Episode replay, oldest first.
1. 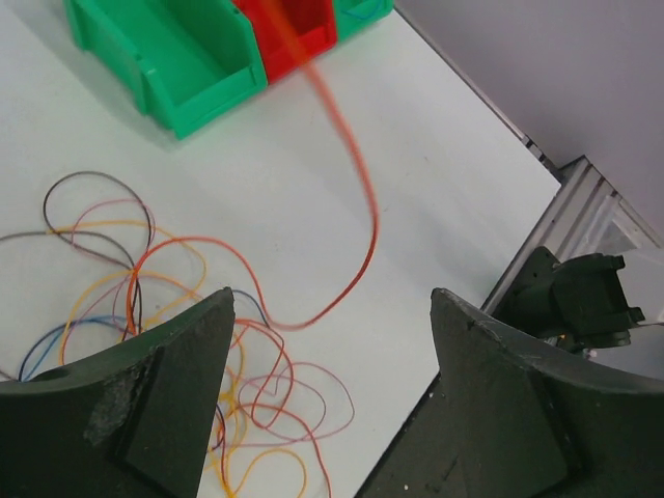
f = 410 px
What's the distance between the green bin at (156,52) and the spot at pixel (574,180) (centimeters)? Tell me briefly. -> Best guess: 60.4 centimeters.
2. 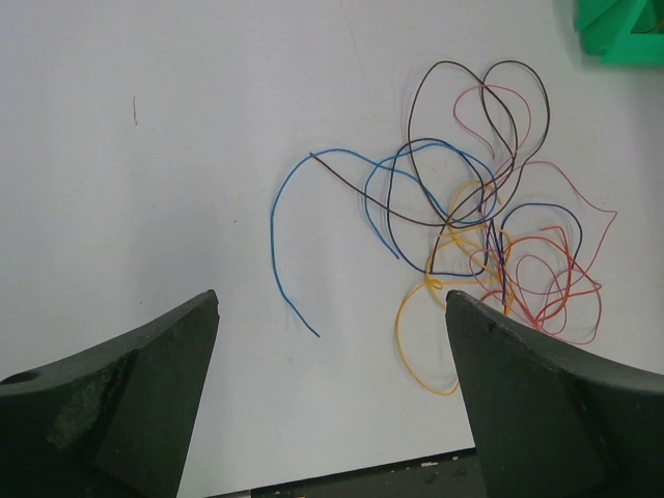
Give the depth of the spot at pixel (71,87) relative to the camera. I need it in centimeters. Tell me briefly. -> Maybe 32.9 centimeters.
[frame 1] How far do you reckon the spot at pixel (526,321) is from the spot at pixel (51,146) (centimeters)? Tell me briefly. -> Straight line: 52.0 centimeters.
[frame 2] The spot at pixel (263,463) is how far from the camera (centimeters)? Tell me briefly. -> Roughly 32.5 centimeters.
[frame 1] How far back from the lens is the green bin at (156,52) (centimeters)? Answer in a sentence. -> Its depth is about 43.7 centimeters.
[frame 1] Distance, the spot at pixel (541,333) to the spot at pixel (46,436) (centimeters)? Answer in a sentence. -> It's about 48.7 centimeters.
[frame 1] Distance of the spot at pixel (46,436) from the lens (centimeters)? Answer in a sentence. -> It's 5.4 centimeters away.
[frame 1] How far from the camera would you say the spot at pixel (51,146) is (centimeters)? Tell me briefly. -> 37.0 centimeters.
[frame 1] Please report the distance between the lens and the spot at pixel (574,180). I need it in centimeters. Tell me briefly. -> Close to 62.3 centimeters.
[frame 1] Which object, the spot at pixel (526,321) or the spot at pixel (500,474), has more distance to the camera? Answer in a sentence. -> It would be the spot at pixel (526,321).
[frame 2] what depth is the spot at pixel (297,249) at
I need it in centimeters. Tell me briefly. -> 35.1 centimeters, roughly.
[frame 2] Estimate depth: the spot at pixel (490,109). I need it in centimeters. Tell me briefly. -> Somewhere near 40.5 centimeters.
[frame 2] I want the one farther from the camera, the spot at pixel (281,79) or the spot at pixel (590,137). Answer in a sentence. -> The more distant is the spot at pixel (590,137).
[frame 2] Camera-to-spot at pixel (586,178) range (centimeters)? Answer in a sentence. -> It's roughly 41.9 centimeters from the lens.
